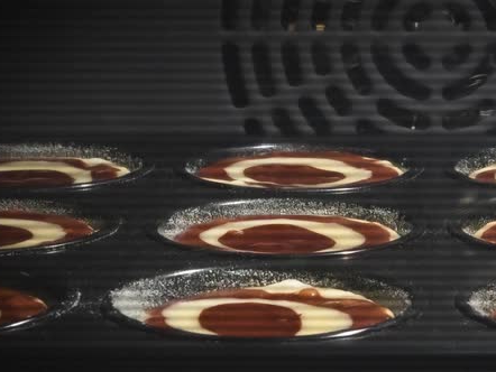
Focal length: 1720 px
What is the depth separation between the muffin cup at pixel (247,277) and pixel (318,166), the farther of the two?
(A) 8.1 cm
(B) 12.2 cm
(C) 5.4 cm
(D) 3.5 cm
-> A
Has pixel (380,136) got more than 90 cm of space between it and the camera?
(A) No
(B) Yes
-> A
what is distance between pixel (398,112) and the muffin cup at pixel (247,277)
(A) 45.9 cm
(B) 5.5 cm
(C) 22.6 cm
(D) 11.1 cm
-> D
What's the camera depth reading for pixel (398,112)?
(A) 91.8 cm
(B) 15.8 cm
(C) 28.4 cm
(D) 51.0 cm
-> D
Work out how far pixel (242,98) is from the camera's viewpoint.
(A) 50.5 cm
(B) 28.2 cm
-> A
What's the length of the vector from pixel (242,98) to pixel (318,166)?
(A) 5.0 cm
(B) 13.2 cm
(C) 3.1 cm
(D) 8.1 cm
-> C
